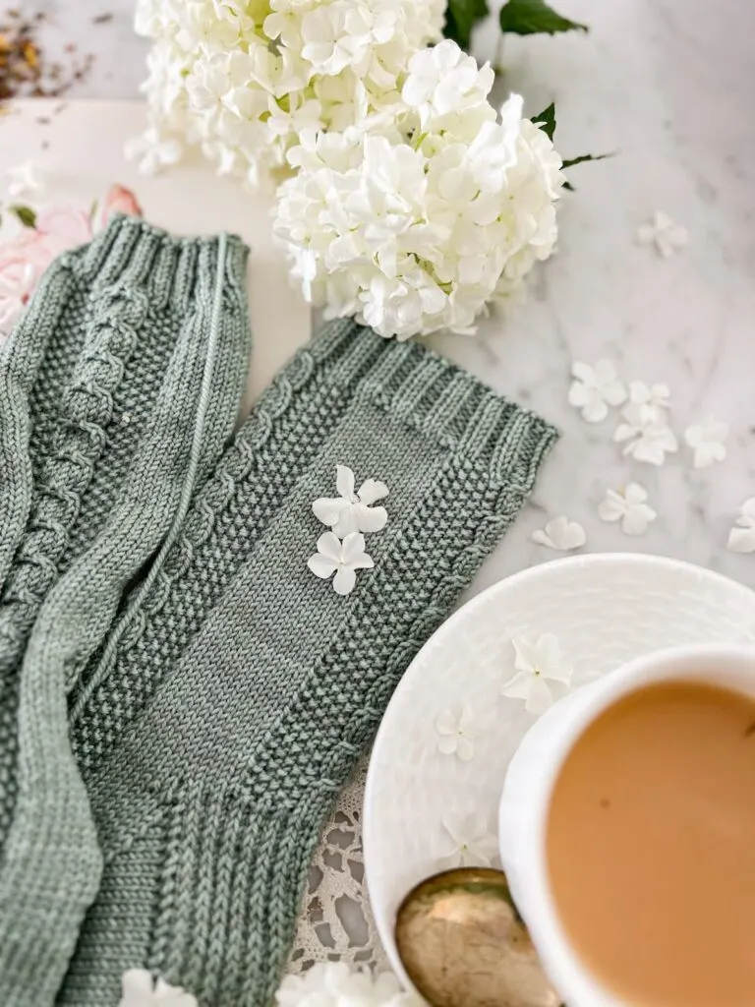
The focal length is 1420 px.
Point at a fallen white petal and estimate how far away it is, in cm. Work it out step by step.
Position in the image: (560, 535)
Edge pixels: (532, 535), (585, 535)
Size in the image = 585 - 532 = 53 px
Physical size ~ 1.9 cm
Depth = focal length * physical size / size in the image = 1420 * 1.9 / 53 = 50.9 cm
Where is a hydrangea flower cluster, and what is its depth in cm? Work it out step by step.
Position in the image: (422, 204)
Edge pixels: (305, 296), (529, 121)
Size in the image = sqrt((529 - 305)**2 + (296 - 121)**2) = 284 px
Physical size ~ 9.3 cm
Depth = focal length * physical size / size in the image = 1420 * 9.3 / 284 = 46.5 cm
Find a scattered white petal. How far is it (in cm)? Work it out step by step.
Position in the image: (537, 672)
Edge pixels: (528, 712), (547, 632)
Size in the image = sqrt((547 - 528)**2 + (712 - 632)**2) = 82 px
Physical size ~ 2.6 cm
Depth = focal length * physical size / size in the image = 1420 * 2.6 / 82 = 45.0 cm
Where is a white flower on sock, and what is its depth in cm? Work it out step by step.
Position in the image: (352, 505)
Edge pixels: (312, 508), (386, 496)
Size in the image = sqrt((386 - 312)**2 + (508 - 496)**2) = 75 px
Physical size ~ 2.6 cm
Depth = focal length * physical size / size in the image = 1420 * 2.6 / 75 = 49.2 cm
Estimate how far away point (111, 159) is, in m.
0.53
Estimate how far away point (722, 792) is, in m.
0.43
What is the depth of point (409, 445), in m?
0.50
